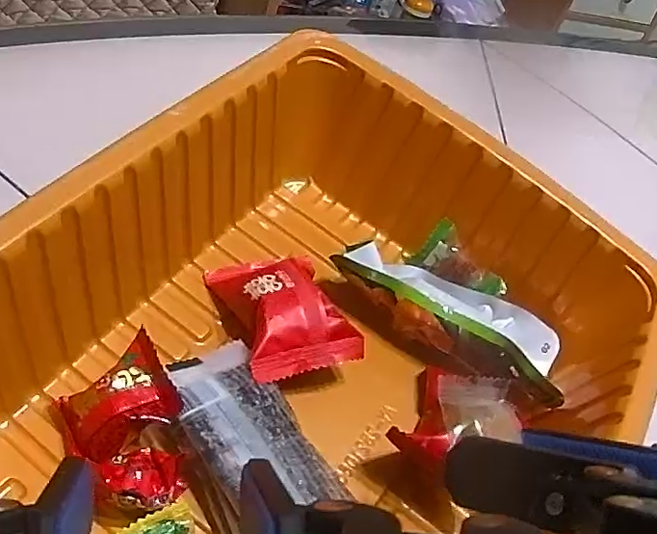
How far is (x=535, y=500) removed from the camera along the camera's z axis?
0.164 meters

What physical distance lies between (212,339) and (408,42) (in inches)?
12.34

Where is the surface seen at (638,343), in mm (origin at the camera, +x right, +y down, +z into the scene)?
(133, 30, 282)

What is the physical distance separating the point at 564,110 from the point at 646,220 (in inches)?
4.32

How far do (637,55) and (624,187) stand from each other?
0.874ft

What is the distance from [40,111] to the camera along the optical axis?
34.3 cm

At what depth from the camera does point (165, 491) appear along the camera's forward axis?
0.714 ft

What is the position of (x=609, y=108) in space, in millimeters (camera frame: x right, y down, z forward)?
(237, -129, 554)

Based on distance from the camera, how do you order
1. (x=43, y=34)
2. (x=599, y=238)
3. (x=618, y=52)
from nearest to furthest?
(x=599, y=238) → (x=43, y=34) → (x=618, y=52)

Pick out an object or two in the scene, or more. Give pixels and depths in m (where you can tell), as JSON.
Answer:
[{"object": "orange ribbed tray", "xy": [15, 307], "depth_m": 0.215}, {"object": "red packet", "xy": [280, 311], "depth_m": 0.266}, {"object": "clear dark-filled pack", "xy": [247, 427]}]

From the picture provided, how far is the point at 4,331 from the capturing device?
8.42 inches

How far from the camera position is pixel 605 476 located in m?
0.145

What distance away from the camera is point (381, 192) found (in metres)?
0.348

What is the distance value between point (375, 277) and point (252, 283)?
0.052 m

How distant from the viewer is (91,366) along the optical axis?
25.7cm

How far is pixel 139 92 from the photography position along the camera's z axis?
37.7 cm

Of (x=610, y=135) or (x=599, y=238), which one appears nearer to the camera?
(x=599, y=238)

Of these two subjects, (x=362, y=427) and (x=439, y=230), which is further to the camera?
(x=439, y=230)
